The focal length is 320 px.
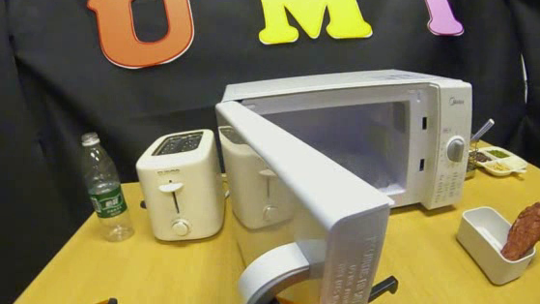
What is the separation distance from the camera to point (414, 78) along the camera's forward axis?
463 millimetres

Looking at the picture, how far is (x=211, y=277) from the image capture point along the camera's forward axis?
0.38 metres

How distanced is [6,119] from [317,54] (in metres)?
0.88

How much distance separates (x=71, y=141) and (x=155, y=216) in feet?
1.61

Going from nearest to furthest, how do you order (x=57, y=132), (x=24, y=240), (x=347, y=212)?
(x=347, y=212) < (x=24, y=240) < (x=57, y=132)

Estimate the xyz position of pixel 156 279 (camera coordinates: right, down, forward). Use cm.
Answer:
(-15.1, 20.4, 37.7)

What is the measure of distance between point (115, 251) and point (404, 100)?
54.2 centimetres

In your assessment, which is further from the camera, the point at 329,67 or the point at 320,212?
the point at 329,67

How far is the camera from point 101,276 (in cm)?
37.2

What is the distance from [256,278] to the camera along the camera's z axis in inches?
5.18

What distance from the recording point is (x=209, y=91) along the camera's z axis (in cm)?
81.1

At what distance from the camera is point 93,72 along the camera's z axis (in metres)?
0.71

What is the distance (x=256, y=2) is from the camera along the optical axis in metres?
0.78

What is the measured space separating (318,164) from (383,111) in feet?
1.50

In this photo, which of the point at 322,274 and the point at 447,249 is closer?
the point at 322,274

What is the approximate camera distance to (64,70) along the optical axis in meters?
0.67

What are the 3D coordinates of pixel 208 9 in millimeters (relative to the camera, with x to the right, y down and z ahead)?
(-148, -449, 758)

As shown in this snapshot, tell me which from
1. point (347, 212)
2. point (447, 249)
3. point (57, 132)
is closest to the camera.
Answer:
point (347, 212)

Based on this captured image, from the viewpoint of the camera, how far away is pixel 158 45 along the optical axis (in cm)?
74.8

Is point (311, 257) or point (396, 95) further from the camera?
point (396, 95)

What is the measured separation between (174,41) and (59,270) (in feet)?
2.25

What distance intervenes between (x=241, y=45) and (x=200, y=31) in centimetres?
11.9

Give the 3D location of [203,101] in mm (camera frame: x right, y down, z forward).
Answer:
(-176, -158, 812)
